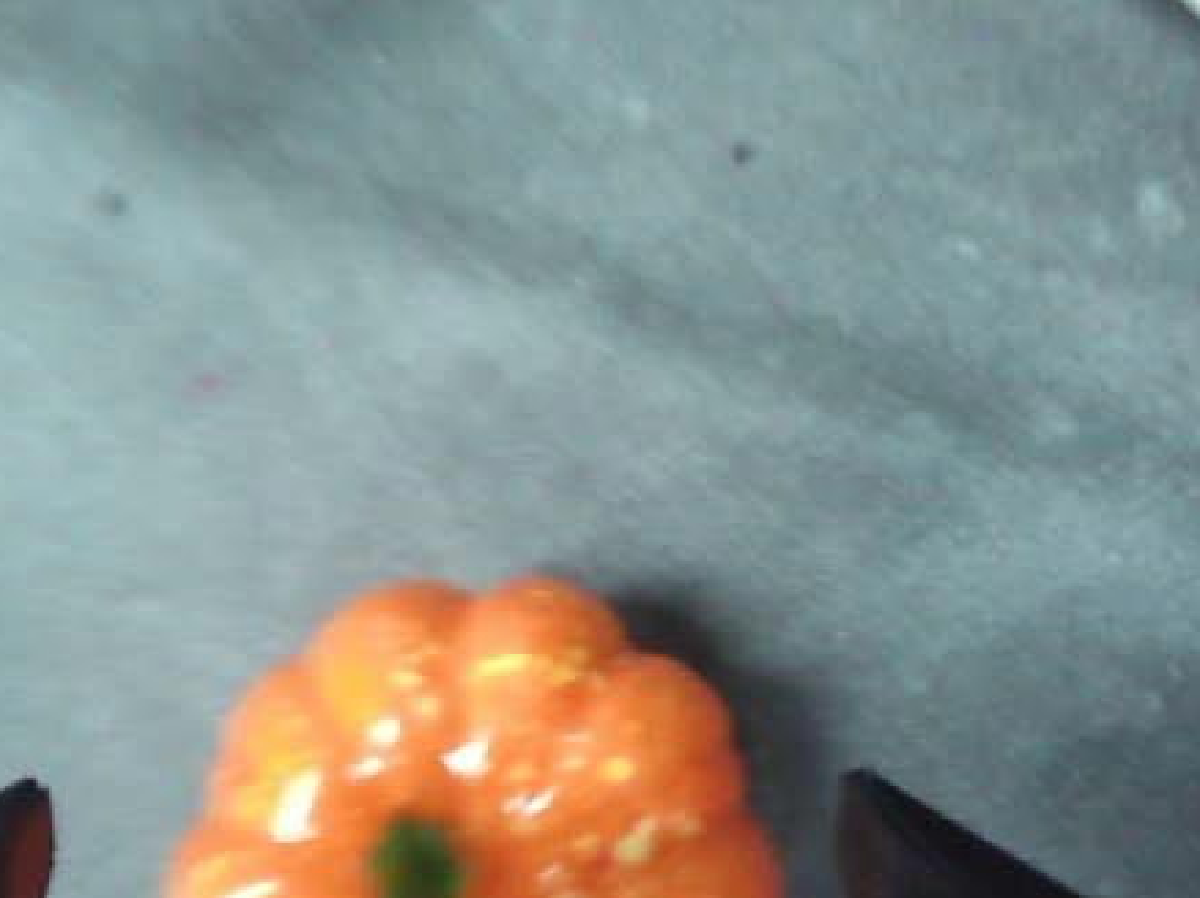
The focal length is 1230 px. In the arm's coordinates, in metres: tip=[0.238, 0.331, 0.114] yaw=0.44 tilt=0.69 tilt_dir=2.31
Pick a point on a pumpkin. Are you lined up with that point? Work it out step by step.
Pumpkin: at (475, 874)
Spot straight below the gripper: (513, 828)
Gap right in the image ≈ -0.005 m
Gap up in the image ≈ -0.005 m
Image right, in the arm's axes = (cos(yaw), sin(yaw)) = (cos(0.44), sin(0.44)) = (0.905, 0.426)
Image up, in the arm's axes = (-sin(yaw), cos(yaw)) = (-0.426, 0.905)
Move = gap right * image right + gap up * image up = -0.005 * (0.905, 0.426) + (-0.005) * (-0.426, 0.905) = (-0.002, -0.007) m
Goal = tip + move = (0.238, 0.331) + (-0.002, -0.007) = (0.236, 0.324) m
Distance to move = sqrt((-0.002)^2 + (-0.007)^2) = 0.007 m
Lined up (within 0.02 m)? 0.007 < 0.02, so yes
